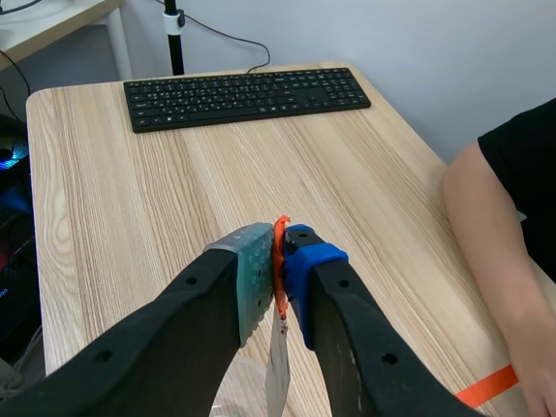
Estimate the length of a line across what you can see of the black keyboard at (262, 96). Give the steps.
Physical span ≈ 40.6 cm
Edges: (128, 107), (361, 88)
Span in pixels = √((361 − 128)² + (107 − 88)²) = 234 px
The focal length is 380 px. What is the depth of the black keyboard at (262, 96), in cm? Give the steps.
Distance = focal length × physical span / span in pixels = 380 × 40.6 / 234 = 65.9 cm
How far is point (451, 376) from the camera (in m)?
0.41
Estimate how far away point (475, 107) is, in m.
0.74
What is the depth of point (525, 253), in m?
0.47
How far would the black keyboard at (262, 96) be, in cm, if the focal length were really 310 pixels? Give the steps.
Distance = focal length × physical span / span in pixels = 310 × 40.6 / 234 = 53.8 cm
